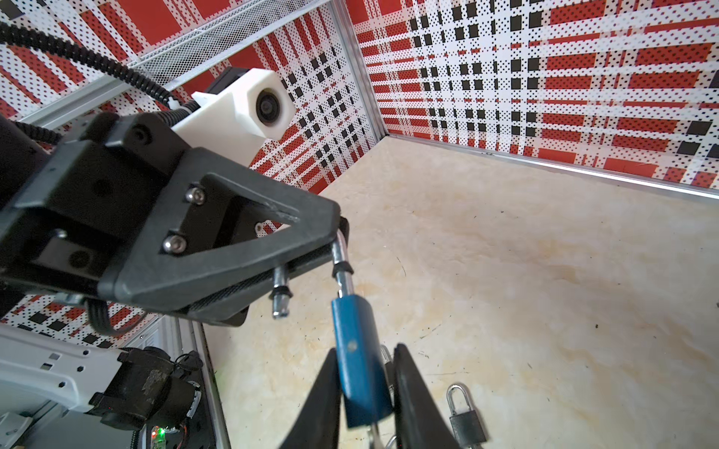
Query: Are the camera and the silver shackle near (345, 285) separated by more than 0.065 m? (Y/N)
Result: Y.
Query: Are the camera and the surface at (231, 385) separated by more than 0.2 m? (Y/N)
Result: Y.
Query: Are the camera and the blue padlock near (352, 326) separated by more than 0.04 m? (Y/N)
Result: Y.
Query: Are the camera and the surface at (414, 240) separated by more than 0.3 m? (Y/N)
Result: Y.
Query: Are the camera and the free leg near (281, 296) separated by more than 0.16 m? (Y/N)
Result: N.
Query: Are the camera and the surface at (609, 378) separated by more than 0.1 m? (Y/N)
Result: Y.
